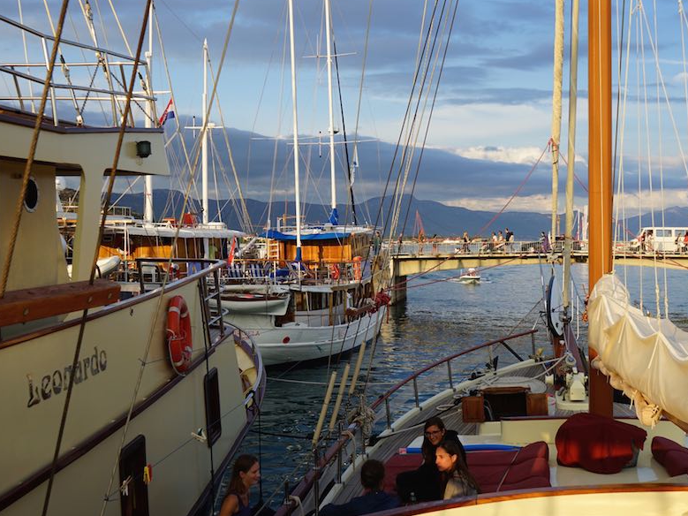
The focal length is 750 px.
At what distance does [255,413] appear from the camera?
13139mm

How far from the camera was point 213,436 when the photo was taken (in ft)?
35.0

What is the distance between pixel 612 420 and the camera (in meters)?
6.73

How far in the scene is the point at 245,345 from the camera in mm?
16432

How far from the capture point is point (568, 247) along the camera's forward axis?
13153 millimetres

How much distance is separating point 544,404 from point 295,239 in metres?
29.8

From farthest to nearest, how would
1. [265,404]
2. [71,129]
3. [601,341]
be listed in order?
[265,404] > [71,129] > [601,341]

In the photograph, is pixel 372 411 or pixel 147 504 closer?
pixel 147 504

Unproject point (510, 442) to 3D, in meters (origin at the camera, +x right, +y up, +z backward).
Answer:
(2.07, -2.29, -9.21)

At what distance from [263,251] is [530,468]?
44.2 meters

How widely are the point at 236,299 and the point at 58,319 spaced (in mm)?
18921

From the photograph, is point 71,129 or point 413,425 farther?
point 413,425

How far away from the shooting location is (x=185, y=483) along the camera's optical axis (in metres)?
9.30

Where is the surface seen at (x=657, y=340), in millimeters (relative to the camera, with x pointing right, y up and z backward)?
(2163, -571, -5043)

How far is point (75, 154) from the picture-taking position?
8043mm

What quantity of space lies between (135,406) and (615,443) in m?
4.71

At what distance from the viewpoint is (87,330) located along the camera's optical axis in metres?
6.92

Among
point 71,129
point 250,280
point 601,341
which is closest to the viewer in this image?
point 601,341

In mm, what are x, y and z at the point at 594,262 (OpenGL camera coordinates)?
(2648, -52, -7760)

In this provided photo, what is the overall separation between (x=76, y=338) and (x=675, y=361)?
487 centimetres

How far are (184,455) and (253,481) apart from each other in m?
3.27

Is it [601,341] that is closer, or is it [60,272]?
[601,341]

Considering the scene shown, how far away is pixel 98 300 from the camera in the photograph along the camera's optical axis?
3619 millimetres
